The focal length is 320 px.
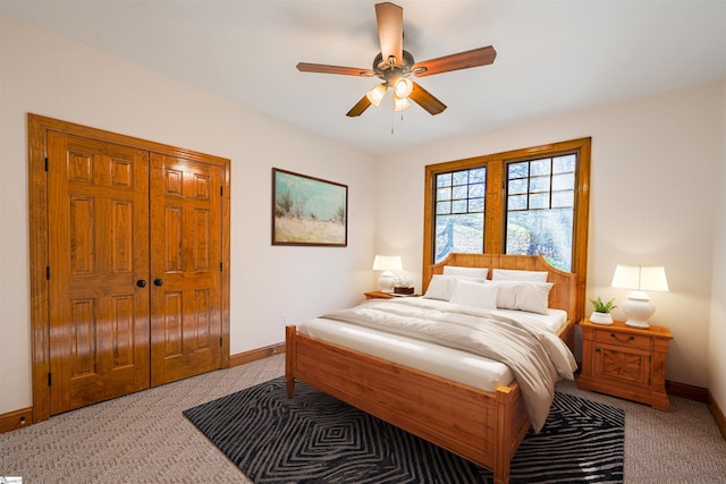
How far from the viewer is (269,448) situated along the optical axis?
2.06 metres

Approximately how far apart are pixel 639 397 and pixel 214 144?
4.47m

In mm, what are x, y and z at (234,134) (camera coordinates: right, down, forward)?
(-1361, -1139, 3383)

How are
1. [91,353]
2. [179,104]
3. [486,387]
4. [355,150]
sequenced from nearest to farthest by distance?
[486,387] → [91,353] → [179,104] → [355,150]

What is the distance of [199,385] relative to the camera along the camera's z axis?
2.92 metres

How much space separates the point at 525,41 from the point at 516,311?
236 centimetres

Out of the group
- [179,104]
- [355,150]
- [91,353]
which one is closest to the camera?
[91,353]

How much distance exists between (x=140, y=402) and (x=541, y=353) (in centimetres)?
309

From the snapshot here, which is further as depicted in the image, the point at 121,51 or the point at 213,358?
the point at 213,358

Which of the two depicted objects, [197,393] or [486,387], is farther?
[197,393]

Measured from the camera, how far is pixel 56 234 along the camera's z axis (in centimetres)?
232

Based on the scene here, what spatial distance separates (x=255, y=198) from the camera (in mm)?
3582

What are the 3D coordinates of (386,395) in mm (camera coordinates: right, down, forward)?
(150, 986, 2061)

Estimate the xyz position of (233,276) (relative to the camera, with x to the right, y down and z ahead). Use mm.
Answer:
(-1374, 360, 3385)

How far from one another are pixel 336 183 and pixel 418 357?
9.99 feet

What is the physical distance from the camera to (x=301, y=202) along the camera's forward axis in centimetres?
405

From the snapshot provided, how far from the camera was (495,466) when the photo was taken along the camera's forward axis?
5.27 feet

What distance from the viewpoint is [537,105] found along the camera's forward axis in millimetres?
3293

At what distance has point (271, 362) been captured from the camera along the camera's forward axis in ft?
11.7

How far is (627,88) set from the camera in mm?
2920

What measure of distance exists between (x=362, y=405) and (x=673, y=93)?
387 cm

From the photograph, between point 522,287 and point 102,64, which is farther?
point 522,287

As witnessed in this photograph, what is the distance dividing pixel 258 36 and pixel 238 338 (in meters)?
2.82
